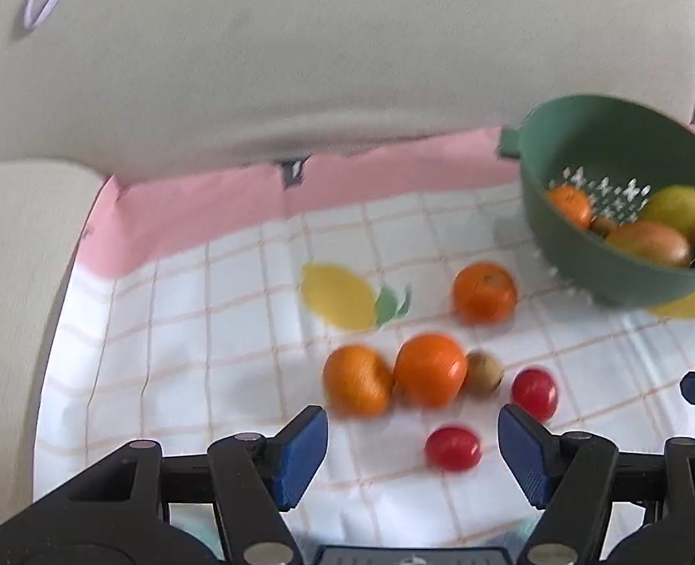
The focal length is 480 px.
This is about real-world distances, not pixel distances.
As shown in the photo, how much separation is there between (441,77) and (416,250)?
21.1 centimetres

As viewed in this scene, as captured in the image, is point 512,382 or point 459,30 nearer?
point 512,382

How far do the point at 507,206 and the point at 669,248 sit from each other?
148 mm

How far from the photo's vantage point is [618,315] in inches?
12.40

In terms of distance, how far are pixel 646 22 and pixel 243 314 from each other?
0.551m

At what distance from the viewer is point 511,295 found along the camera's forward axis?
1.005ft

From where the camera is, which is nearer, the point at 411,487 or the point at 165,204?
the point at 411,487

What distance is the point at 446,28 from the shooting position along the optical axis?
432 millimetres

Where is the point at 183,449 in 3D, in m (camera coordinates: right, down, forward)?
(-0.106, 0.103, 0.279)

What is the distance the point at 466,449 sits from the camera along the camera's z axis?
0.258 meters

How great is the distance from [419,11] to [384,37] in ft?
0.144

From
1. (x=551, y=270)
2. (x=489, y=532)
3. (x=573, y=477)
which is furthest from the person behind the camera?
(x=551, y=270)

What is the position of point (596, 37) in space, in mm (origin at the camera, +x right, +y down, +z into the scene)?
(273, -284, 444)

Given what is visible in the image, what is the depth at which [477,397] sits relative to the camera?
0.970 ft

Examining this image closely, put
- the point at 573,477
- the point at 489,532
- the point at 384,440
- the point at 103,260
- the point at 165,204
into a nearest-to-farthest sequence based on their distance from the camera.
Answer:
the point at 573,477
the point at 489,532
the point at 384,440
the point at 103,260
the point at 165,204

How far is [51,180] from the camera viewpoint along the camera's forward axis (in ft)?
1.429

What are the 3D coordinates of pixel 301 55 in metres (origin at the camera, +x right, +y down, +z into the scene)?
(-0.050, -0.219, 0.433)

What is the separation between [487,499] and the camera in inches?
10.15

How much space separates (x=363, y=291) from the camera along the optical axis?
0.351 meters

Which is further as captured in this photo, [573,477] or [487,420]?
[487,420]

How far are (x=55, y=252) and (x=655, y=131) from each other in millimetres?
551

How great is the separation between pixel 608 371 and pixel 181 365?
29.8 centimetres

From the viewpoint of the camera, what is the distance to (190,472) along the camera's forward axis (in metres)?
0.087
